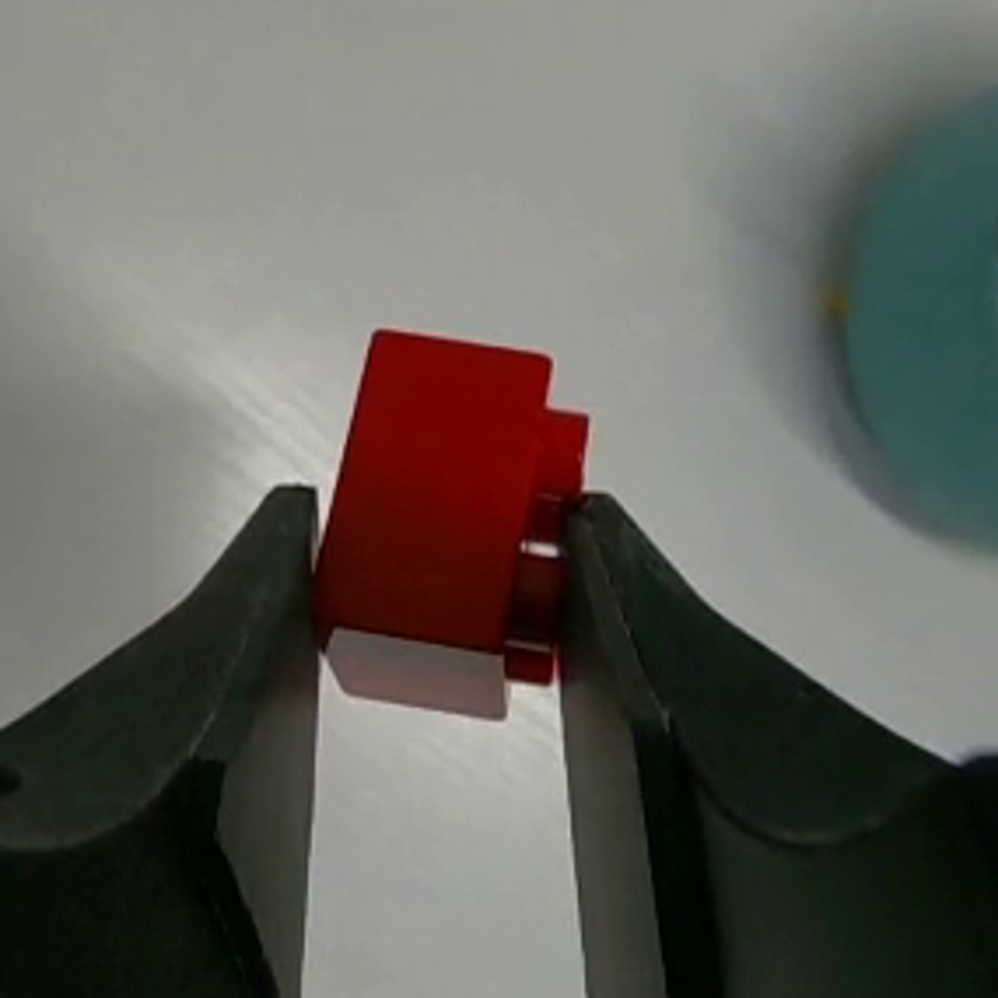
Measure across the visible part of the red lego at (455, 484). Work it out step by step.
Real size ~ 3.1 cm
Opposite edges: (430, 643), (478, 345)
Apparent size = sqrt((478 - 430)**2 + (643 - 345)**2) = 302 px
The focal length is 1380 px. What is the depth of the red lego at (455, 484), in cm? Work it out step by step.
Depth = focal length * real size / apparent size = 1380 * 3.1 / 302 = 14.2 cm
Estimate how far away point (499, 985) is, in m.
0.371
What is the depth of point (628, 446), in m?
0.390
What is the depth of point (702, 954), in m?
0.055
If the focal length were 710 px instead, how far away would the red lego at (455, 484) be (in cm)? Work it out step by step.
Depth = focal length * real size / apparent size = 710 * 3.1 / 302 = 7.3 cm
